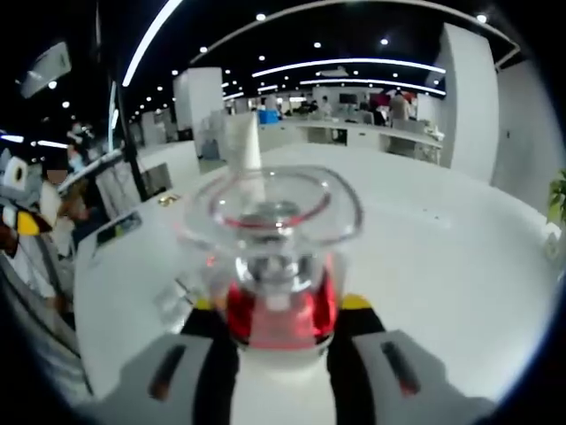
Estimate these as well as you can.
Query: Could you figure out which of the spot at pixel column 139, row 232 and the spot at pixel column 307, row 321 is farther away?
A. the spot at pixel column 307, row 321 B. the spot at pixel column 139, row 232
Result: B
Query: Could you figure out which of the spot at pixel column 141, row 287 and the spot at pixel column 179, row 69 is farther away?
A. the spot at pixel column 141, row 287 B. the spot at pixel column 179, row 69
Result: B
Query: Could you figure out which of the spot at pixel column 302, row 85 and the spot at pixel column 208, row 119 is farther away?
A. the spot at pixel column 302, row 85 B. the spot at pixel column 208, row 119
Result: A
